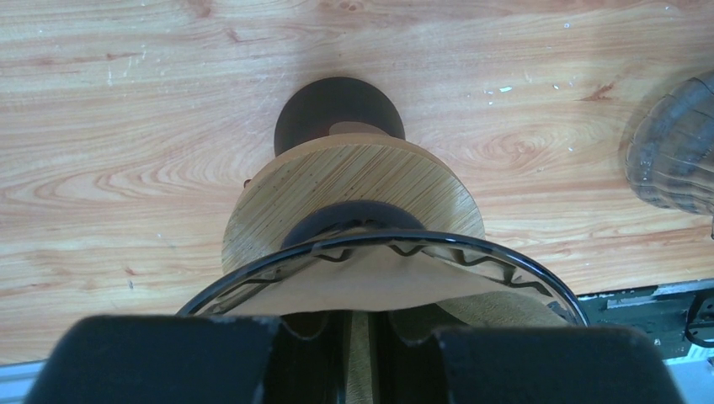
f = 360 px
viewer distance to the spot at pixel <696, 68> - 26.5 cm
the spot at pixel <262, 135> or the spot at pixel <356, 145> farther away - the spot at pixel <262, 135>
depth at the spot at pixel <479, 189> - 29.6 cm
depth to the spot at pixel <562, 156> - 28.9 cm
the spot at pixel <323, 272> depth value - 10.2 cm
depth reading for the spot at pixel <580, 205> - 31.4 cm
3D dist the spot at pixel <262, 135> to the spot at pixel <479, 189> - 17.4 cm
